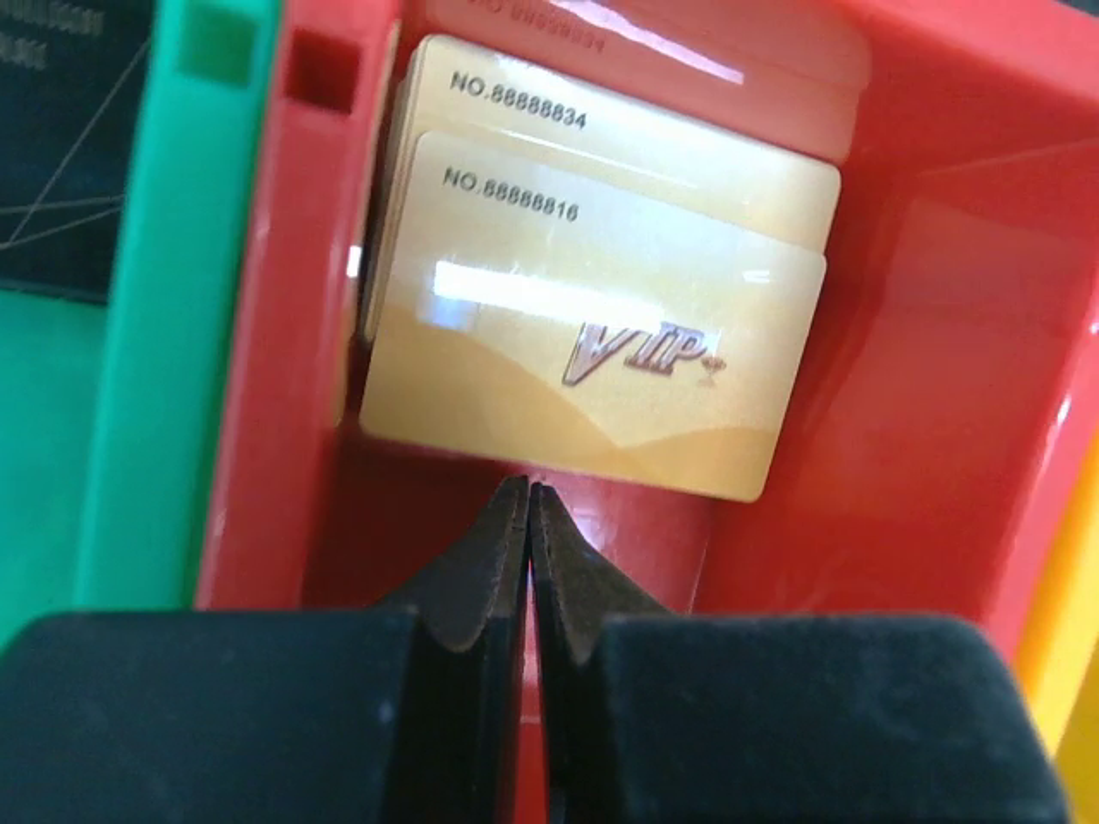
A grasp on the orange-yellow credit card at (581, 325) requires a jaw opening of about 2.0 inches.
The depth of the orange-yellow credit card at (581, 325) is 4.9 inches.
